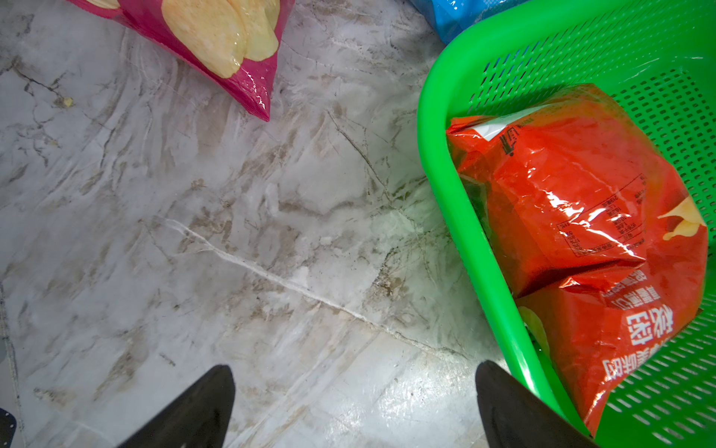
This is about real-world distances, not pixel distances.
The segment joining the spot at pixel (395, 85) and the spot at pixel (465, 233) has a length of 18.0 centimeters.
The image puts the spot at pixel (395, 85) at a depth of 24.9 centimeters.
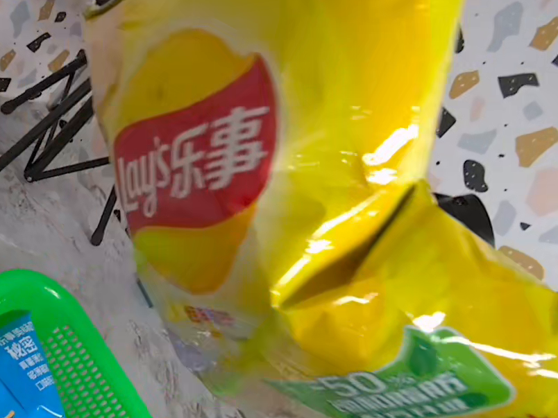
The segment joining the spot at pixel (107, 331) and the spot at pixel (547, 335) has a length of 55.6 centimeters.
The image puts the spot at pixel (527, 43) at a depth of 82.6 centimeters.
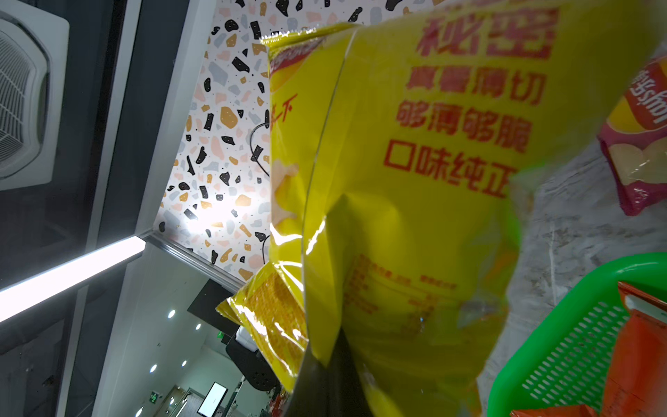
The segment joining the spot at pixel (118, 70) and the spot at pixel (340, 330) has a length of 224.6 centimeters.
The image puts the spot at pixel (600, 187) at a depth of 39.7 centimeters.
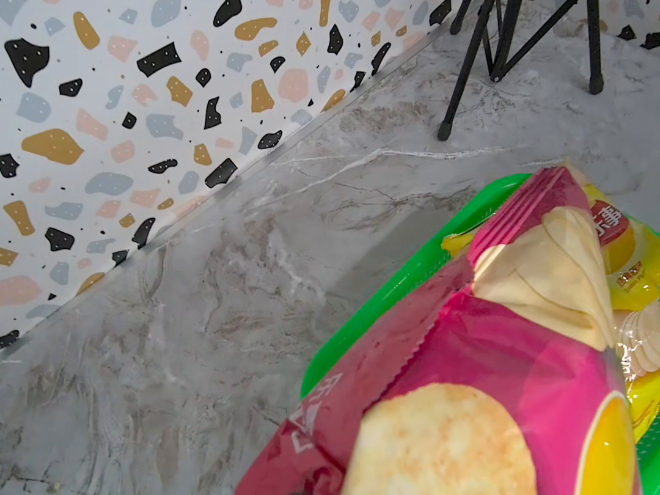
The segment joining the spot at pixel (498, 56) and the spot at pixel (457, 132) has a length of 12.1 centimeters.
The image puts the spot at pixel (531, 440) at a depth of 8.7 centimeters.
